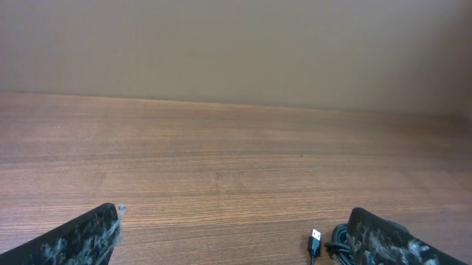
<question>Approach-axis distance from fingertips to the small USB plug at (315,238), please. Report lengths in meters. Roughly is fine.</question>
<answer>About 0.13 m.</answer>
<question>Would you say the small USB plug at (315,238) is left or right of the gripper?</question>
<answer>Right.</answer>
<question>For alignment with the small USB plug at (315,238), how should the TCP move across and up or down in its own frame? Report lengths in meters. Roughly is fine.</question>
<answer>0.10 m to the right, 0.17 m down.</answer>
